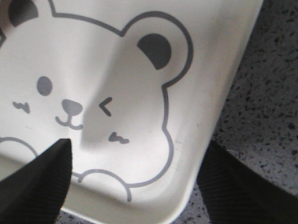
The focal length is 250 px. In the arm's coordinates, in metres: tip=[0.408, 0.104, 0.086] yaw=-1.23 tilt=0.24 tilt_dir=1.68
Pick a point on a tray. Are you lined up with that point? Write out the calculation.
Tray: pixel (230, 48)
Spot straight below the gripper: (145, 138)
Error right in the image: about 0.038 m
Error up in the image: about 0.052 m
Image right, in the arm's axes = (cos(yaw), sin(yaw)) = (cos(-1.23), sin(-1.23)) = (0.334, -0.942)
Image up, in the arm's axes = (-sin(yaw), cos(yaw)) = (0.942, 0.334)
Move = error right * image right + error up * image up = 0.038 * (0.334, -0.942) + 0.052 * (0.942, 0.334) = (0.062, -0.018) m
Goal = tip + move = (0.408, 0.104) + (0.062, -0.018) = (0.470, 0.086) m
Length of the move = sqrt(0.062^2 + (-0.018)^2) = 0.065 m
Lined up (within 0.02 m)? 0.065 >= 0.02, so no
